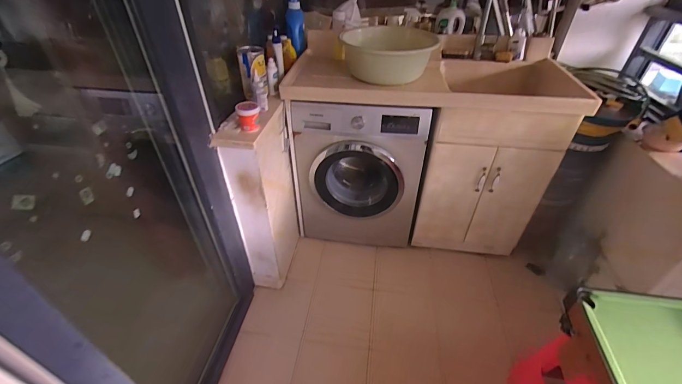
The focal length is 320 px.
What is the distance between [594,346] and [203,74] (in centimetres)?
124.1

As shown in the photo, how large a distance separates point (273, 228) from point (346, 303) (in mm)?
507

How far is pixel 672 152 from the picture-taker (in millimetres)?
1166

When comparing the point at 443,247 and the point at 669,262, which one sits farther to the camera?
the point at 443,247

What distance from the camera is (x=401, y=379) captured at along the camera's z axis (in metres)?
1.233

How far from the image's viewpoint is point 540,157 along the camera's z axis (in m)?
1.261

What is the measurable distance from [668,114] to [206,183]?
1738 mm

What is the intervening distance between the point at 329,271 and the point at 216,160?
82.9cm

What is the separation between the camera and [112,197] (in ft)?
3.297

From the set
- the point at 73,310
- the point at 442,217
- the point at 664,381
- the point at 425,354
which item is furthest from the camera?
the point at 442,217

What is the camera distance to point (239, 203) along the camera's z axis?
125.2 centimetres

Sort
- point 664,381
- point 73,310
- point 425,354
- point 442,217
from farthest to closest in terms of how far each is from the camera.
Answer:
1. point 442,217
2. point 425,354
3. point 73,310
4. point 664,381

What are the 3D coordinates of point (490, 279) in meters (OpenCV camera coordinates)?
(0.780, 0.455, 1.651)

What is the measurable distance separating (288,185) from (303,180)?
0.278 feet

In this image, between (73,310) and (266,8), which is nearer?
(73,310)

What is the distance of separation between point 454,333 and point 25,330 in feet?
5.356

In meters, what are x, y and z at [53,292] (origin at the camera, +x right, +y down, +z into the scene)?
(-0.927, 0.325, 1.020)

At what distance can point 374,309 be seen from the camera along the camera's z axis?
1.449m

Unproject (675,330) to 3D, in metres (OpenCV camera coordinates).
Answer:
(0.772, 0.320, 0.729)

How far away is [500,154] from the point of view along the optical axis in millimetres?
1295

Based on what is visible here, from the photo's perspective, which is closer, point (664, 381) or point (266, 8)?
point (664, 381)

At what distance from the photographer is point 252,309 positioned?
1.431 m

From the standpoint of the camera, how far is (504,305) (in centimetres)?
160.6
